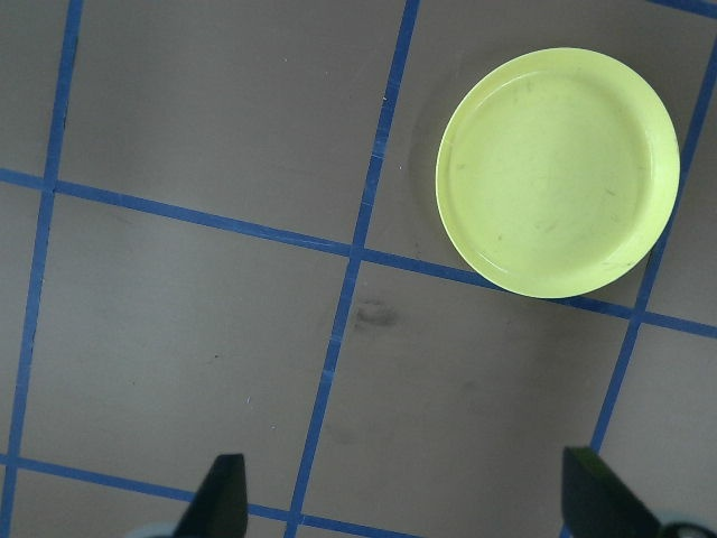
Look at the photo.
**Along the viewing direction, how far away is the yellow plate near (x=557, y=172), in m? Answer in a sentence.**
From the look of it, the yellow plate near (x=557, y=172) is 0.404 meters from the camera.

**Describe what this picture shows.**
A round yellow-green plate lies on a grey surface marked with a grid of blue lines, with dark gripper fingers visible at the bottom edge.

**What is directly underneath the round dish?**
A grey surface with blue lines

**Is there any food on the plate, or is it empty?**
The plate is empty.

